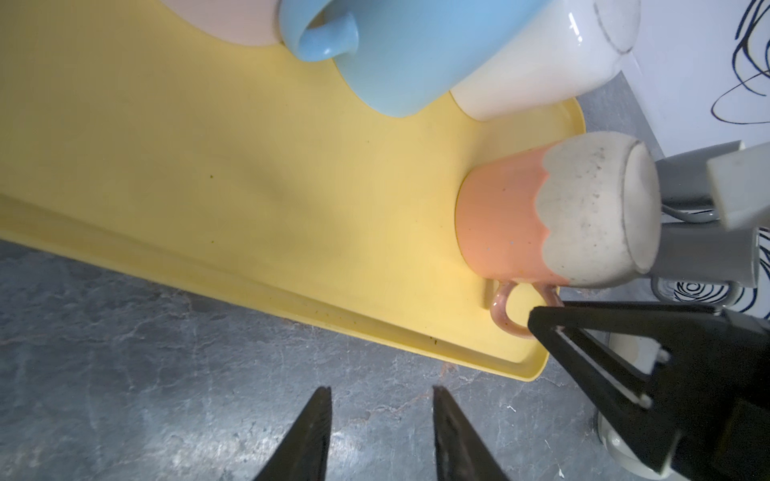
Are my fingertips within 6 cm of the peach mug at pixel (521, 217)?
nope
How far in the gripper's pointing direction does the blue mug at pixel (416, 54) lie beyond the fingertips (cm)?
about 8.7 cm
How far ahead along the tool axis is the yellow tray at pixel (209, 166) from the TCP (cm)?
about 5.9 cm
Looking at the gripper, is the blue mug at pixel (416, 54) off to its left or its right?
right
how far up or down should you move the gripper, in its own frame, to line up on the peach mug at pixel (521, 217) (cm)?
up 3.0 cm
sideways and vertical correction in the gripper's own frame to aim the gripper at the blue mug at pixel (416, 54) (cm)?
right 1.8 cm / up 10.6 cm
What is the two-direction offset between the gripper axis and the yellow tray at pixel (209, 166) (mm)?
left 74 mm / up 64 mm
